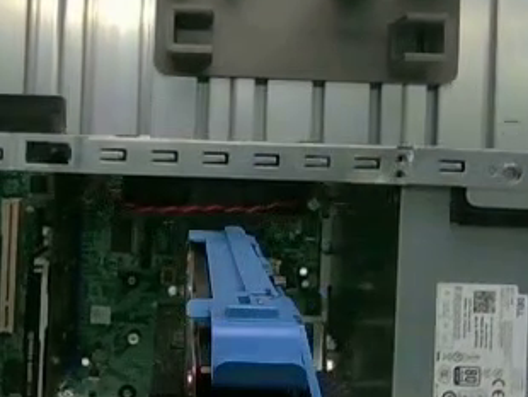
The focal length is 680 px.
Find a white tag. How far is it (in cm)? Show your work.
Location: (482, 321)
Edge pixels: (435, 368), (525, 370)
Size in the image = sqrt((525 - 435)^2 + (370 - 368)^2) = 90 px
Actual size: about 4.2 cm
Distance = focal length * actual size / size in the image = 680 * 4.2 / 90 = 31.7 cm
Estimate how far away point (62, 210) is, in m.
0.407
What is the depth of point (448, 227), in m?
0.308
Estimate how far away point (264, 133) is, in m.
0.470
